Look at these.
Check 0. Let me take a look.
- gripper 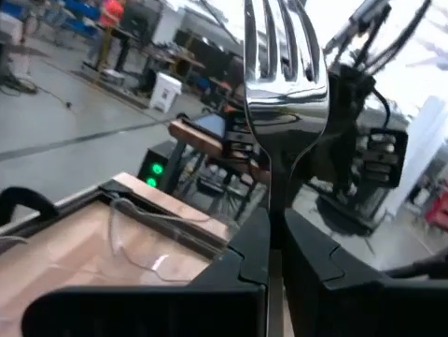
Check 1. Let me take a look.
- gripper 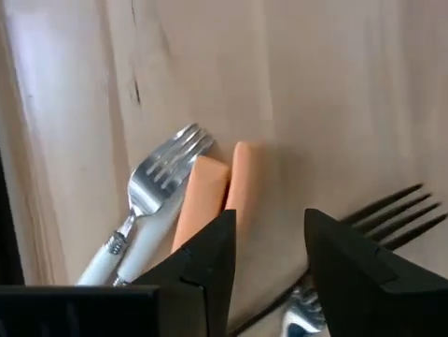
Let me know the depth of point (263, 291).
16.3 centimetres
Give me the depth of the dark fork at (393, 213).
13.8 centimetres
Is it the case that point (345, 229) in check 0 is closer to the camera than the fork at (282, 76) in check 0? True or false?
False
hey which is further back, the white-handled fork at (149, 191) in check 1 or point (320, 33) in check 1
The white-handled fork at (149, 191) in check 1
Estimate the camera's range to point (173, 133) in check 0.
171.2 centimetres
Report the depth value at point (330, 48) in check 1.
13.9 centimetres
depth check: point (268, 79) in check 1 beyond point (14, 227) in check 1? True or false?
False
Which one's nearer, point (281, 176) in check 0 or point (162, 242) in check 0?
Point (281, 176) in check 0
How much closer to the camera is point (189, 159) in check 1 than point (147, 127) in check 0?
425.6 centimetres
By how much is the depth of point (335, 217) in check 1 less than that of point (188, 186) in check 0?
242.8 centimetres
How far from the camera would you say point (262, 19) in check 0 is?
11.3 centimetres
